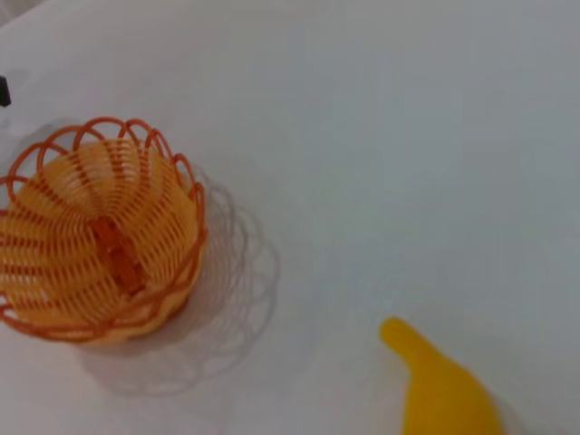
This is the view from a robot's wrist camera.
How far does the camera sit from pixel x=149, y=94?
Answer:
Roughly 46.3 cm.
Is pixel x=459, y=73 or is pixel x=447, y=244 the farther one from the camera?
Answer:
Pixel x=459, y=73.
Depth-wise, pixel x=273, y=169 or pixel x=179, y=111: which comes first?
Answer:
Pixel x=273, y=169.
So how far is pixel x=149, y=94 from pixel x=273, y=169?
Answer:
Roughly 17.4 cm.
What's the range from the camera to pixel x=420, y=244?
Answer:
Roughly 27.4 cm.
